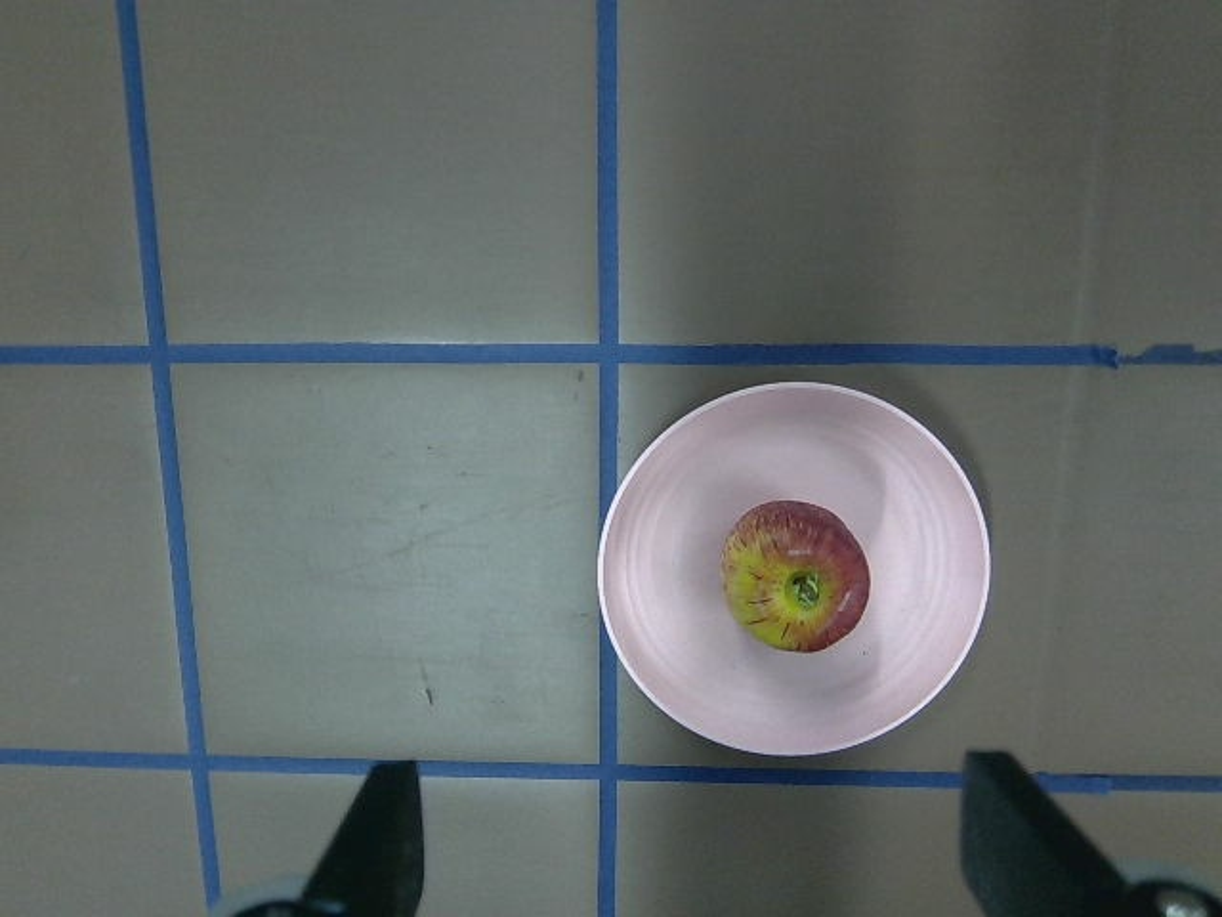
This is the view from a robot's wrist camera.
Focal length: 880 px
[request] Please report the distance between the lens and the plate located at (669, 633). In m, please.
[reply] Somewhere near 0.483 metres.
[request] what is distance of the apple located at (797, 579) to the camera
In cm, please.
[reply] I'd estimate 40.6 centimetres.
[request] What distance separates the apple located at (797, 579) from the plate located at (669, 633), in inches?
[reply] Straight line: 4.0 inches.
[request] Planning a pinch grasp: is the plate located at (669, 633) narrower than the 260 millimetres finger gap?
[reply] Yes
